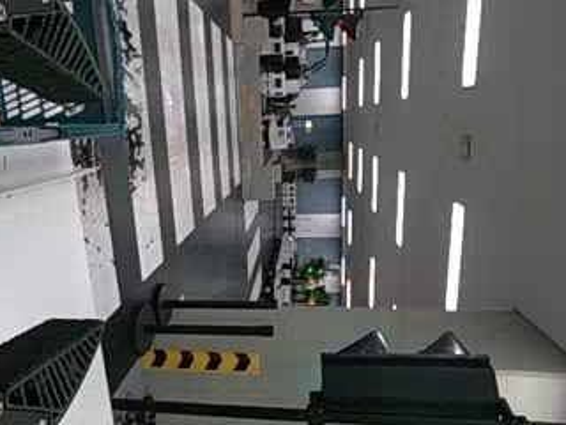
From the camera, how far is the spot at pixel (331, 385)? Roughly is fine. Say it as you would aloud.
one hundred seventy centimetres
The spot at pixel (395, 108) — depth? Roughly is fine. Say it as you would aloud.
six hundred eighty-two centimetres
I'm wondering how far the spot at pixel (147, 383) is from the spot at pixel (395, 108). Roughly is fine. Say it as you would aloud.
five hundred ninety-four centimetres
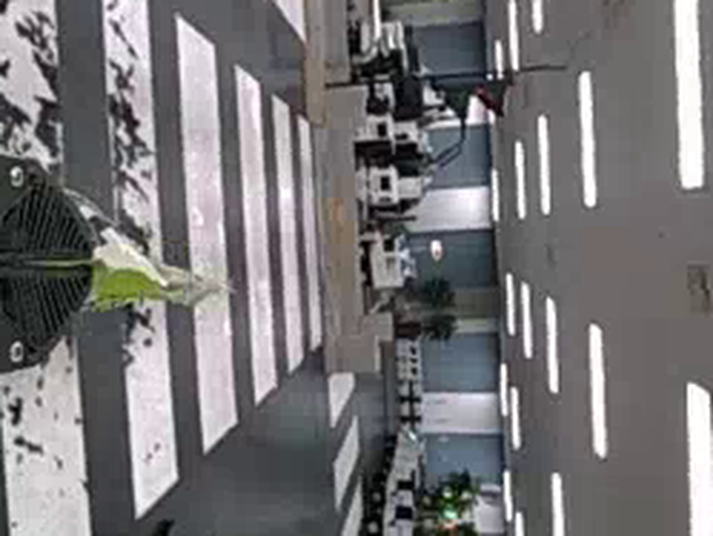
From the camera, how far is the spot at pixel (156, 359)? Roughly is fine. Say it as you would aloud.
two hundred sixty-four centimetres
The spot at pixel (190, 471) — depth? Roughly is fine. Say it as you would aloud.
two hundred ninety-four centimetres
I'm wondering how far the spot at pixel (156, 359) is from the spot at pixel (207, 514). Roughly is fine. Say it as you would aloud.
one hundred one centimetres
